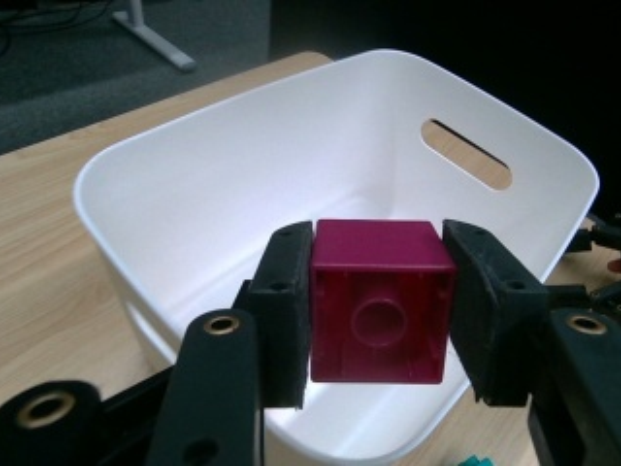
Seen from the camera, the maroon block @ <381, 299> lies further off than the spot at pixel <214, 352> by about 2.7 centimetres.
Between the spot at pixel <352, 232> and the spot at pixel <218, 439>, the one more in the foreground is the spot at pixel <218, 439>.
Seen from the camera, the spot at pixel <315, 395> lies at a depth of 28.2 centimetres.
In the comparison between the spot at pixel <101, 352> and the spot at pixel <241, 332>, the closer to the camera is the spot at pixel <241, 332>.
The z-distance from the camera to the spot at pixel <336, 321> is 9.4 centimetres.
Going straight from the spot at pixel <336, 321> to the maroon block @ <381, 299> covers 1.1 centimetres.
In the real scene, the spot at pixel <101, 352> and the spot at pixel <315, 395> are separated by 14.4 centimetres, point to point.
